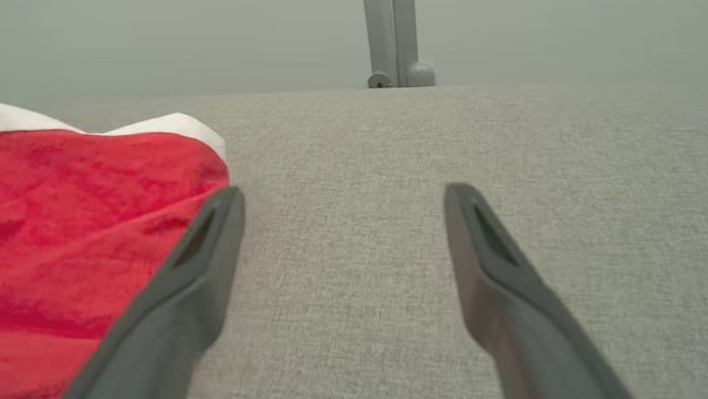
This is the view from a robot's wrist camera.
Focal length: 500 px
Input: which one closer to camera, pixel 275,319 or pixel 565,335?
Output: Pixel 565,335.
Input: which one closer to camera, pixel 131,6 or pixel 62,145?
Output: Pixel 62,145.
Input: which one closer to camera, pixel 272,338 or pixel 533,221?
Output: Pixel 272,338.
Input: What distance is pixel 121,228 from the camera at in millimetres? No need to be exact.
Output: 228 mm.
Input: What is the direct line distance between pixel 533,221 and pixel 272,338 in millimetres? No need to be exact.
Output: 147 mm.
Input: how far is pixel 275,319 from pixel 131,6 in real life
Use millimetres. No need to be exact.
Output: 664 mm.
